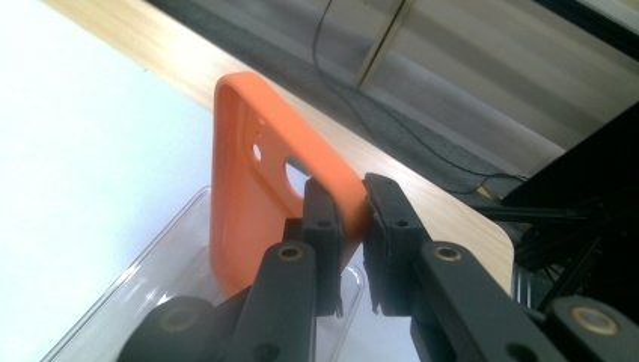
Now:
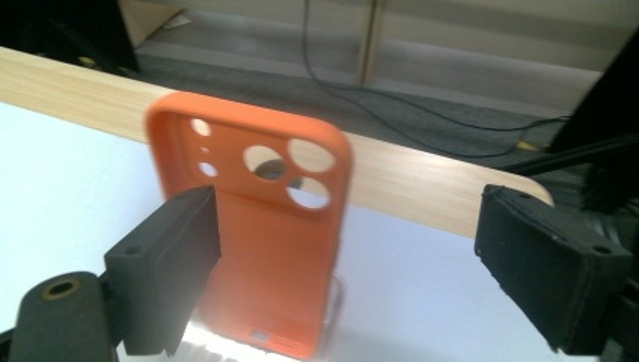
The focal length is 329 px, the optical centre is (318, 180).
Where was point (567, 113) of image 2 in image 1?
[525, 175]
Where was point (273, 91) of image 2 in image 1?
[272, 63]
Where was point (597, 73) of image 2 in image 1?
[560, 148]
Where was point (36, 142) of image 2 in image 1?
[54, 46]
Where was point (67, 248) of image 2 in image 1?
[74, 167]
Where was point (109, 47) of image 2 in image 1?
out of view
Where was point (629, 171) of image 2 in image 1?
[558, 240]
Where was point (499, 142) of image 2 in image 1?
[462, 181]
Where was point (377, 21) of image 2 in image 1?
[393, 33]
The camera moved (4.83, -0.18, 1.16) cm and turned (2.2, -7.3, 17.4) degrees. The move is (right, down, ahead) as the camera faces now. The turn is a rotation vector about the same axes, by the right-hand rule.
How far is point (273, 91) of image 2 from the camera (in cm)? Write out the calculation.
Match in image 1: (272, 63)
Lens distortion: small
With the camera's turn undone = (272, 63) rotated by (-2.2, 7.3, -17.4) degrees = (284, 91)
Disparity in x = 284 − 273 = 11 px
Pixels from centre = 284 − 318 = -34 px
Depth = (focal length × move right − pixels from centre × move ahead) / disparity = (329 × 4.83 − (-34) × 1.16) / 11 = (1589.07 − (-39.44)) / 11 = 1628.51 / 11 = 148.0 cm
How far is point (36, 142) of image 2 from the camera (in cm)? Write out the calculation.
Match in image 1: (54, 46)
Lens distortion: small
With the camera's turn undone = (54, 46) rotated by (-2.2, 7.3, -17.4) degrees = (96, 142)
Disparity in x = 96 − 36 = 60 px
Pixels from centre = 96 − 318 = -222 px
Depth = (focal length × move right − pixels from centre × move ahead) / disparity = (329 × 4.83 − (-222) × 1.16) / 60 = (1589.07 − (-257.52)) / 60 = 1846.59 / 60 = 30.8 cm
